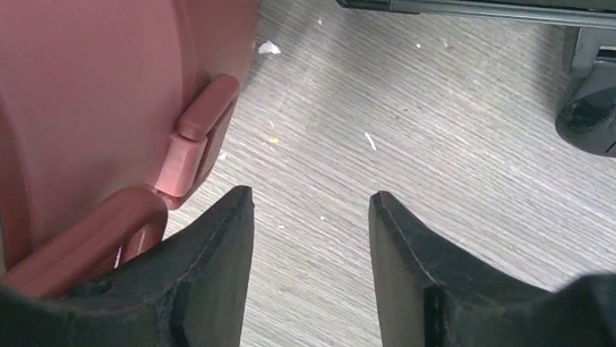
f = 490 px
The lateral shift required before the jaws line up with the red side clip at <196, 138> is 27 mm to the left.
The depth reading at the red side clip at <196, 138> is 122 mm.
